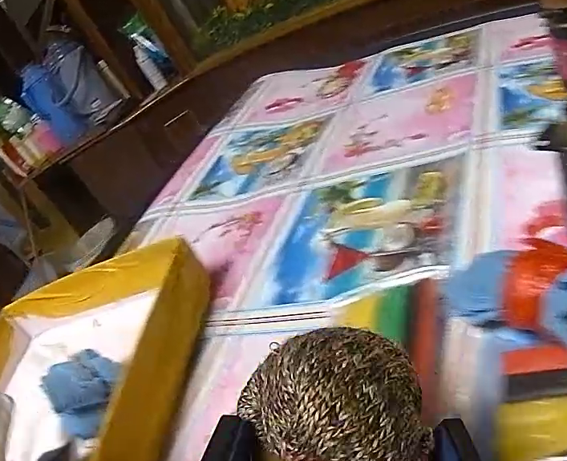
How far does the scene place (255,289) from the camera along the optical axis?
0.322m

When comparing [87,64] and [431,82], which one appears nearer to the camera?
[431,82]

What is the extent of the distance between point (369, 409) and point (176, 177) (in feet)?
1.576

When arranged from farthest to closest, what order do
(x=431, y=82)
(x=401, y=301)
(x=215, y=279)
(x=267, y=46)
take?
(x=267, y=46)
(x=431, y=82)
(x=215, y=279)
(x=401, y=301)

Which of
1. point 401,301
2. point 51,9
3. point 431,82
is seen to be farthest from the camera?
point 51,9

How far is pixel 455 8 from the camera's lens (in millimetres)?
1109

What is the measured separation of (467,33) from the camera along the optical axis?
0.525 metres

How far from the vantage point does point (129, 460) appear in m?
0.223

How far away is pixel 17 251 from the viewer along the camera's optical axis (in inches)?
129.21

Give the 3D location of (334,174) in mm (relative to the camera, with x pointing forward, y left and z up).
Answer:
(396, -41, 46)

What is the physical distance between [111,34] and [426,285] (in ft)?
5.437

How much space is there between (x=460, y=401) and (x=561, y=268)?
0.068 m

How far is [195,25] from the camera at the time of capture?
1.499 metres

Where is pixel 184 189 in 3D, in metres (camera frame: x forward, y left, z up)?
(0.512, 0.104, 0.044)

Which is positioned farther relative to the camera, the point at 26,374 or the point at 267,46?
the point at 267,46

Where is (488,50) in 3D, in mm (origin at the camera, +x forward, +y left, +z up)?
(455, -205, 192)

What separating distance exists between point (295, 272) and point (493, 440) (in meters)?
0.176

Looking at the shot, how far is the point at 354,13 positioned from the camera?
47.86 inches

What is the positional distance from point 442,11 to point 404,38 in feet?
2.173

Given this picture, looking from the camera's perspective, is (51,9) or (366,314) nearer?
(366,314)

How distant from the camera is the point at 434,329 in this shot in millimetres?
199

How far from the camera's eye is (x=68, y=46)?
1.583 m
